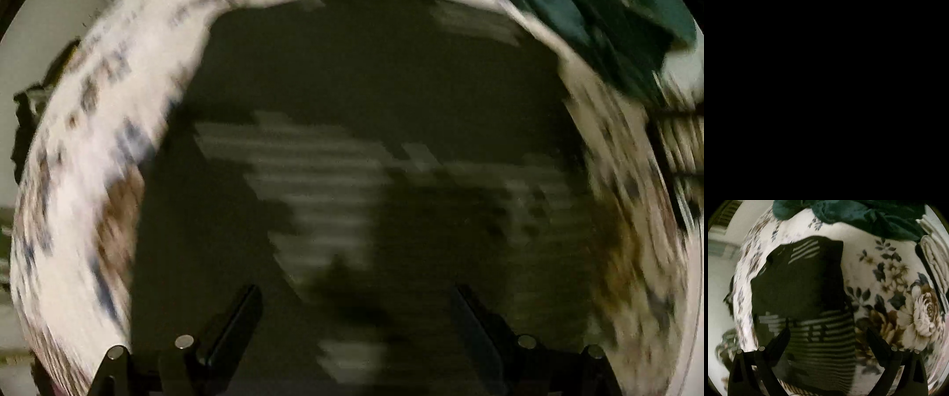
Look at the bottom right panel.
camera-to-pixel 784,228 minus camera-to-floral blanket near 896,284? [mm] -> 139 mm farther.
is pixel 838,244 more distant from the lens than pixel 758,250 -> No.
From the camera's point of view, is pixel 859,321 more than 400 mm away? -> No.
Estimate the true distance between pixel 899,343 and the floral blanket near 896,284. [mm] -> Just about 172 mm.
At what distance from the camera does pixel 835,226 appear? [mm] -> 250 mm, roughly.
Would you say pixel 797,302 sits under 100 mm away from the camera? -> No.
